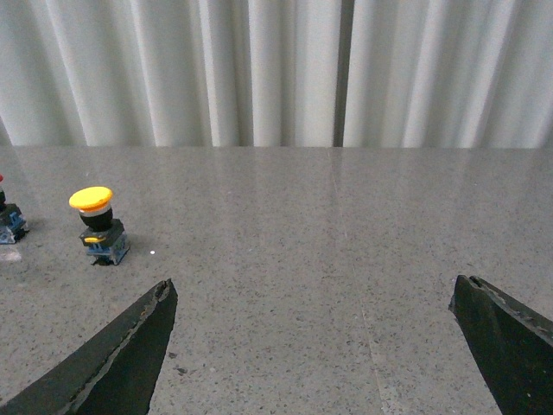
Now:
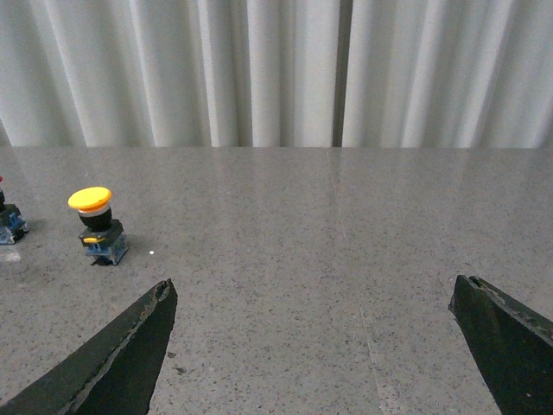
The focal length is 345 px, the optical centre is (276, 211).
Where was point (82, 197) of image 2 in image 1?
[83, 197]
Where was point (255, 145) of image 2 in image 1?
[256, 145]
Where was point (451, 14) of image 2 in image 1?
[453, 13]
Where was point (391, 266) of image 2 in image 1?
[393, 267]
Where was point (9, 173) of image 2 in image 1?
[9, 172]
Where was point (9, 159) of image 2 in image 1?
[9, 158]
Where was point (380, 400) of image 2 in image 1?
[382, 401]
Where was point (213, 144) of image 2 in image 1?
[214, 144]
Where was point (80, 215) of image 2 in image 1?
[81, 215]
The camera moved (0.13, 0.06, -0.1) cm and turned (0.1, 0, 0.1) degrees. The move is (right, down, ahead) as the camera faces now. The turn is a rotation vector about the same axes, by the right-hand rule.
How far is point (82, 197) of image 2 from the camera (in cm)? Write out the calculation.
Same point in image 1: (83, 197)
Lens distortion: small
Without the rotation = (83, 197) rotated by (-0.1, 0, -0.1) degrees = (83, 198)
Disparity in x = 83 - 82 = 1 px, too small to triangulate
Estimated depth ≈ 33.5 cm
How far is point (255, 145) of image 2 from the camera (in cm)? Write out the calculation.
Same point in image 1: (256, 145)
Lens distortion: small
Without the rotation = (256, 145) rotated by (-0.1, 0, -0.1) degrees = (256, 146)
Disparity in x = 256 - 255 = 1 px, too small to triangulate
Estimated depth ≈ 69.8 cm
